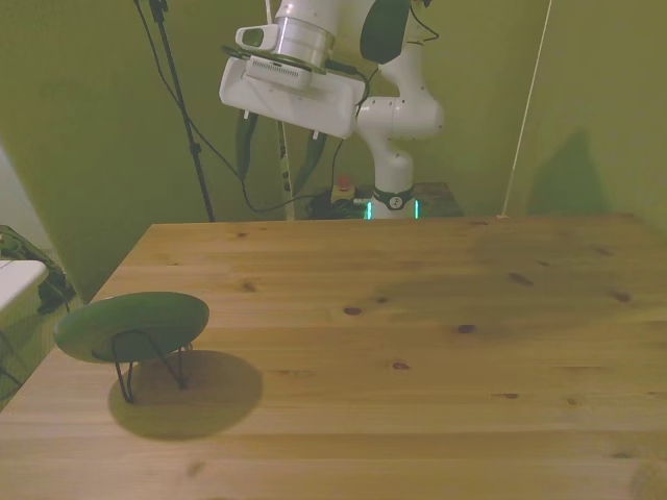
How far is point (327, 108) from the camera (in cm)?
55.7
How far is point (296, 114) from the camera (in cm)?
56.8
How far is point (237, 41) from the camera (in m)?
0.56
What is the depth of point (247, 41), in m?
0.55
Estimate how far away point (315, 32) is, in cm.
52.5
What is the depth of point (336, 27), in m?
0.55
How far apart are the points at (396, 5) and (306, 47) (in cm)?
15.2
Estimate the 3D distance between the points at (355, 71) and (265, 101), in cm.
13.3
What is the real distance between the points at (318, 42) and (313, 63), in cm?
2.6
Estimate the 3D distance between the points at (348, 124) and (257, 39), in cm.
16.5
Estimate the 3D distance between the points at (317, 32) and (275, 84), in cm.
8.8
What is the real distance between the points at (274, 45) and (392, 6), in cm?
17.7
